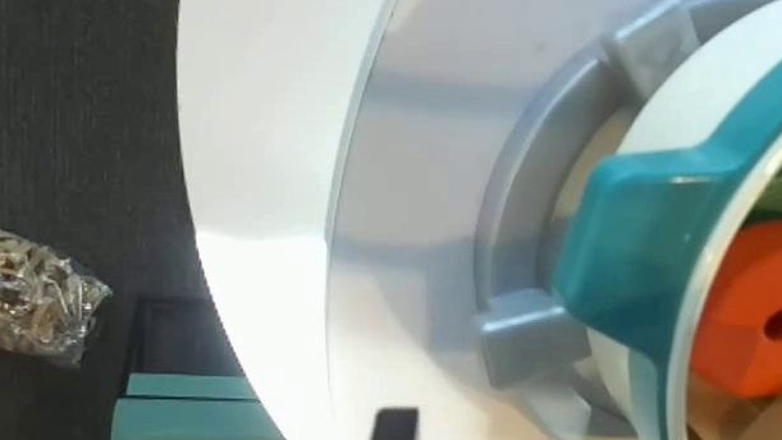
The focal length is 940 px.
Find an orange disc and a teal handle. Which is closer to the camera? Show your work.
Orange disc: at (780, 319), depth: about 18.1 cm
Teal handle: at (654, 195), depth: about 14.8 cm
Depths: 14.8 < 18.1
Closer: teal handle
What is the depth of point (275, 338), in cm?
68.8
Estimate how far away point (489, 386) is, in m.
0.243
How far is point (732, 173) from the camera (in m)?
0.148
